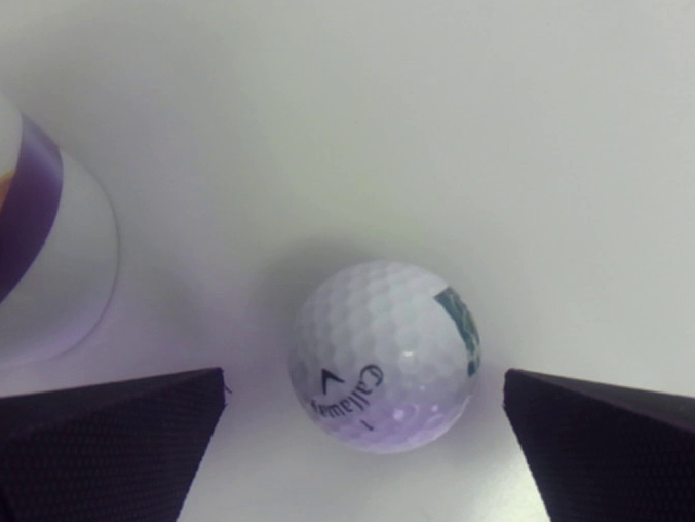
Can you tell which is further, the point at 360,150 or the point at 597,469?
the point at 360,150

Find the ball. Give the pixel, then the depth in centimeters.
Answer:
[383,356], 9.2 centimeters

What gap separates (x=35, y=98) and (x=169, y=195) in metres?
0.08

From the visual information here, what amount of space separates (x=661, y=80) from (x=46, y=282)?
0.20m

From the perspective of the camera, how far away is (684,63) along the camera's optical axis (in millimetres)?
138

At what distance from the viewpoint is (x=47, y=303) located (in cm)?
9.7

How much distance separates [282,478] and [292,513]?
11 mm

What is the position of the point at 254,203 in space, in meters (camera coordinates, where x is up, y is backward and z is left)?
(0.016, -0.134, 0.027)

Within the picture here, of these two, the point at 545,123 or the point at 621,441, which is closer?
the point at 621,441

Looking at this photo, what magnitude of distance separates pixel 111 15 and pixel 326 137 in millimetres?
105

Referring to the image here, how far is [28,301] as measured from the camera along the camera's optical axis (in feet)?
0.29

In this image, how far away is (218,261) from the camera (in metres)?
0.13

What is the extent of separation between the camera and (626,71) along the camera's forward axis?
0.14 m

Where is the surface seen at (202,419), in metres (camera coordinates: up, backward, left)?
(-0.037, -0.102, 0.034)

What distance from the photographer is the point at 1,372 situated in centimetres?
12.9

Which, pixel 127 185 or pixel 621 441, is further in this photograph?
pixel 127 185

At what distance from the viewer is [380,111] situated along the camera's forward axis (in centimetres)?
13.7

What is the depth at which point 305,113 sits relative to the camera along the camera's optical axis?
13.8 cm
